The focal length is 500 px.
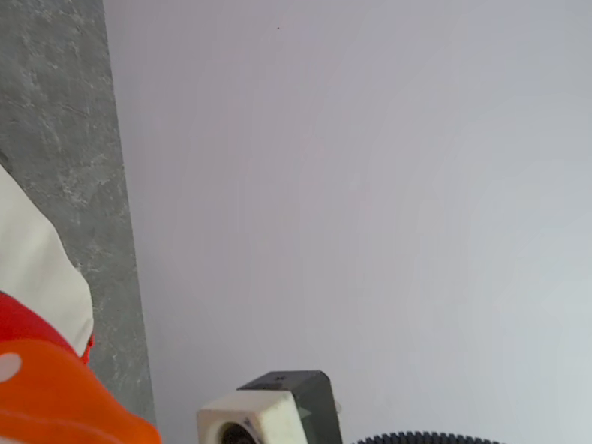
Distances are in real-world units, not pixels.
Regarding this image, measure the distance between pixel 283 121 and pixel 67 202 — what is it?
0.895ft

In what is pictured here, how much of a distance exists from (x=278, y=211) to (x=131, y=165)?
0.19 metres

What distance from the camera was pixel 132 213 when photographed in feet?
2.00

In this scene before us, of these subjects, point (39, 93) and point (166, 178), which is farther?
point (166, 178)

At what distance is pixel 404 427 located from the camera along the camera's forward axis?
0.61 m

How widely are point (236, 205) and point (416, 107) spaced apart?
0.22m

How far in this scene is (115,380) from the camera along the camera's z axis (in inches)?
18.39

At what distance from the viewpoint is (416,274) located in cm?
60.1

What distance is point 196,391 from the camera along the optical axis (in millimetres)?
616

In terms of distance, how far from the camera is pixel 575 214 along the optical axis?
58.9cm

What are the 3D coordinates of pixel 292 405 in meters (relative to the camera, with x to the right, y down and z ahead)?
(-0.002, 0.058, 0.170)

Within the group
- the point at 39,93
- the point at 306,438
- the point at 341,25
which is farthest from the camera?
the point at 341,25

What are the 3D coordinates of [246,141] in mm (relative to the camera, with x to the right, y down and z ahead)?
(-62, -88, 606)

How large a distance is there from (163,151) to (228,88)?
104mm

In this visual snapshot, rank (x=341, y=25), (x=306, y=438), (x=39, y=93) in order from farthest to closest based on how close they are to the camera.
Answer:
(x=341, y=25) > (x=39, y=93) > (x=306, y=438)

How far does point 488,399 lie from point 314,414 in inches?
19.12

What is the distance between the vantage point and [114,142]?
1.780 ft

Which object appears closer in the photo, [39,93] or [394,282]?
[39,93]

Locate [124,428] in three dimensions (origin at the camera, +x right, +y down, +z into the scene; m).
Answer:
(-0.030, 0.034, 0.084)

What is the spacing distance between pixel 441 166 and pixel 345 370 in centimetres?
24.1

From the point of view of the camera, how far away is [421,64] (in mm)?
594

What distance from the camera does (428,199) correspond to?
598 millimetres

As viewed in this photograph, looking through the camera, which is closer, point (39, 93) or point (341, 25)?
point (39, 93)
